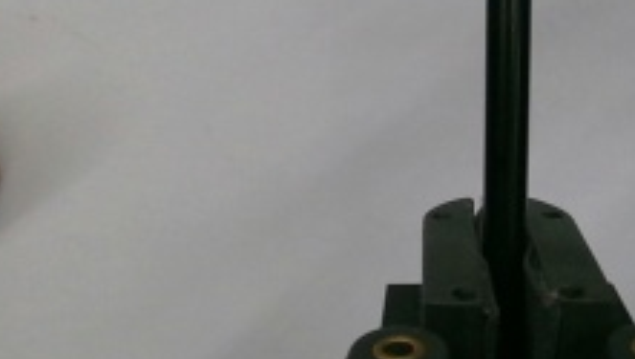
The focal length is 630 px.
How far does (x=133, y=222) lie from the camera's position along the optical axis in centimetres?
22.1

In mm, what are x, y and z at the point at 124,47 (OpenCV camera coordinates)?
(-79, -55, 283)

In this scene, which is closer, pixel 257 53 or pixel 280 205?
pixel 280 205

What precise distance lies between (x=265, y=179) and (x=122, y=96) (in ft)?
0.259

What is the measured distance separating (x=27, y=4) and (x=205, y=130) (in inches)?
5.26

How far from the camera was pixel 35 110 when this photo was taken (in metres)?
0.269

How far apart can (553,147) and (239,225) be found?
0.107m

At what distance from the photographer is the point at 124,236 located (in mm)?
219

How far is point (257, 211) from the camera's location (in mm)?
213

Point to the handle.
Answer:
(507, 87)

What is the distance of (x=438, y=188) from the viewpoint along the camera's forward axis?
20.2 centimetres

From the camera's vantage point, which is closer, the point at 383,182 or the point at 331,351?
the point at 331,351

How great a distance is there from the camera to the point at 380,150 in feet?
0.713

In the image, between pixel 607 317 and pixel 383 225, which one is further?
pixel 383 225

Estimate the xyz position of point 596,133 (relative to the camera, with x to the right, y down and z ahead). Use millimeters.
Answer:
(95, -16, 201)

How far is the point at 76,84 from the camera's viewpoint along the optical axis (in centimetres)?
27.4

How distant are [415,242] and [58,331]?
0.110m

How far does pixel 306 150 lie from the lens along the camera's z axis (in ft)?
0.737
